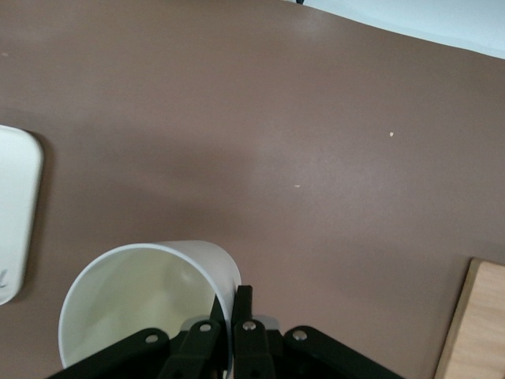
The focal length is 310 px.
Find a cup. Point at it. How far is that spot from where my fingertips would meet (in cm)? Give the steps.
Where the fingertips would meet: at (234, 302), depth ≈ 16.4 cm
Cup: at (140, 286), depth ≈ 18.8 cm
Ahead = object depth − fingertip depth = 18.8 − 16.4 = 2.4 cm
Right of the fingertips ≈ -6.0 cm
Down from the fingertips ≈ -0.1 cm
Total distance = √(ahead² + right² + down²) = √(2.4² + (-6.0)² + (-0.1)²) = 6.5 cm
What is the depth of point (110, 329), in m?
0.164
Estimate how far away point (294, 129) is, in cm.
36.2
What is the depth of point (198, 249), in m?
0.175
